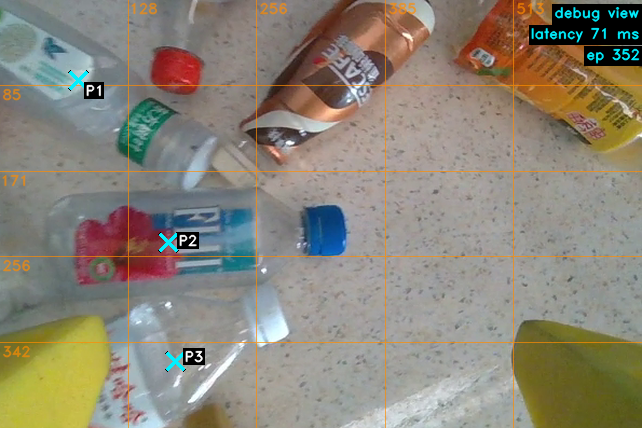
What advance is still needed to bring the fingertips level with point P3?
7.6 cm.
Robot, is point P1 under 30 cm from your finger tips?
Yes.
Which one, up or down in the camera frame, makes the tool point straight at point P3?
Down.
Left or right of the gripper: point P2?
Left.
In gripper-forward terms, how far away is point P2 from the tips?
11.2 cm.
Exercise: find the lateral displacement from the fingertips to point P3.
6.6 cm to the left.
